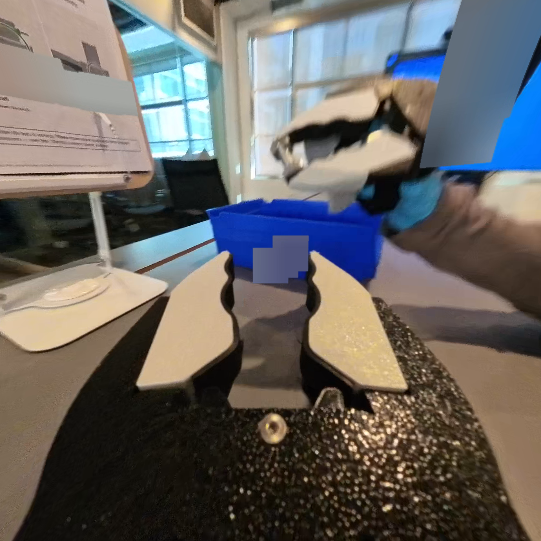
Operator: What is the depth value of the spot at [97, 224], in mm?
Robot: 367 mm
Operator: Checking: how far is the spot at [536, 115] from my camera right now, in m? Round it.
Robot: 1.88 m
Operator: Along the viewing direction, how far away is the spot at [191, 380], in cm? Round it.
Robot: 6 cm
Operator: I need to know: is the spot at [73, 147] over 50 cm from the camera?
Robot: nope
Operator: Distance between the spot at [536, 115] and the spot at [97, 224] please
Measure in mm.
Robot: 3155 mm
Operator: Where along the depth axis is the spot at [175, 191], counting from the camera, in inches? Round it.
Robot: 60 in
